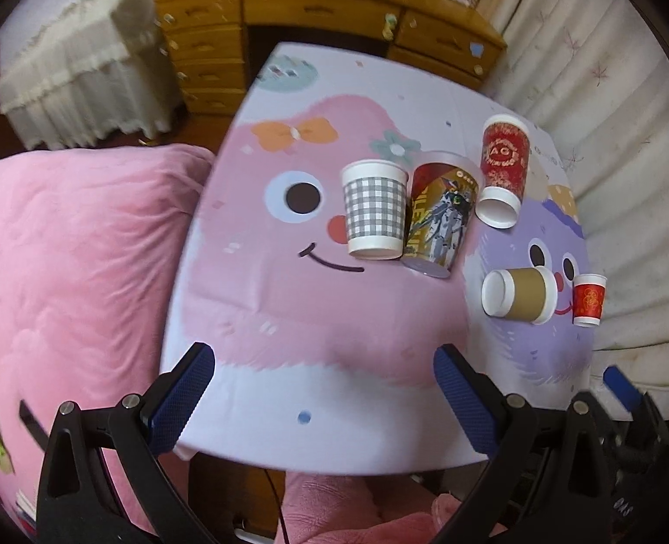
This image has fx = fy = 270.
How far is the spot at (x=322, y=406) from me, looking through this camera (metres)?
0.245 metres

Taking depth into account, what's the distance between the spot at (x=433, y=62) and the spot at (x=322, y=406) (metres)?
0.981 metres

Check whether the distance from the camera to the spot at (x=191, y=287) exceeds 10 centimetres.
yes

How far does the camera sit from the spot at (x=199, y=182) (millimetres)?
469 millimetres

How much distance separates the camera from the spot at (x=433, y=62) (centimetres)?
64.2 centimetres

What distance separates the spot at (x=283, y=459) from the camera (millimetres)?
225 millimetres

